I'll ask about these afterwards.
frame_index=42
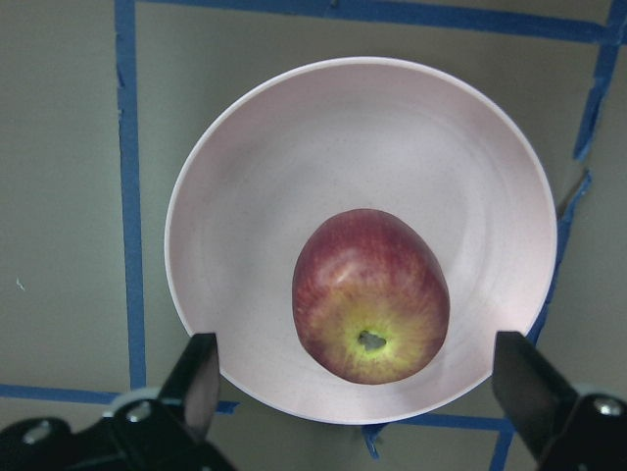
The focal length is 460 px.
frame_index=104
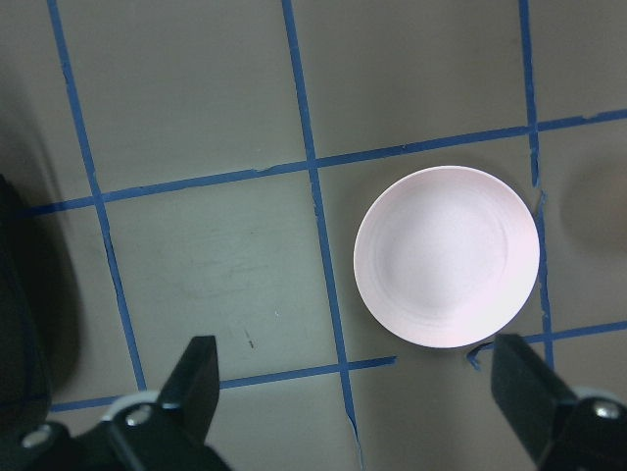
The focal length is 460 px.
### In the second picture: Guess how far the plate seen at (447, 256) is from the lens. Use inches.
I'd say 19.9 in.

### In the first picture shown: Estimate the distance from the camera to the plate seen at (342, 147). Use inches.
Maybe 9.2 in.

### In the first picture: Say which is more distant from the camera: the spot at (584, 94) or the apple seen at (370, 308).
That's the spot at (584, 94).

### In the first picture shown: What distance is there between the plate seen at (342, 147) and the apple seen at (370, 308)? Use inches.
Somewhere around 3.5 in.

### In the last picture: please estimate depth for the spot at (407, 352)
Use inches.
20.9 in.

